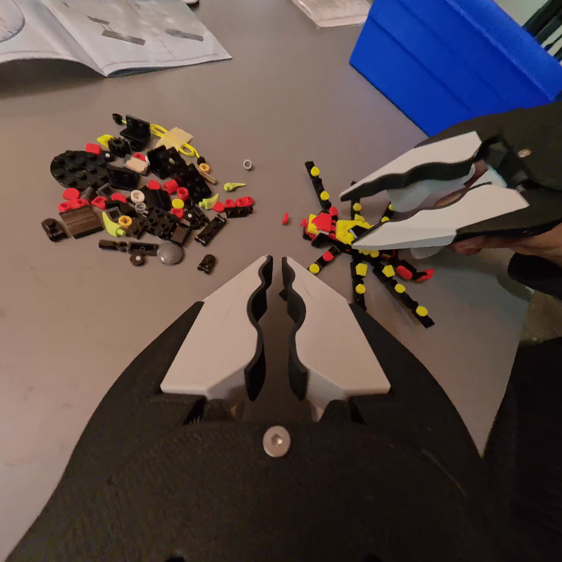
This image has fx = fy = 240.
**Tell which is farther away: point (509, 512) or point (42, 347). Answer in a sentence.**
The more distant is point (509, 512).

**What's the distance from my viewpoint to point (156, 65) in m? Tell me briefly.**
Close to 0.214 m.

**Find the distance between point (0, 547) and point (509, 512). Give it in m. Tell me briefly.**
0.286 m or so.

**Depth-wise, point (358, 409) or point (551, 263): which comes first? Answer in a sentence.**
That would be point (358, 409).

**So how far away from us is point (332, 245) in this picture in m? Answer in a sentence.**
I'd say 0.210 m.

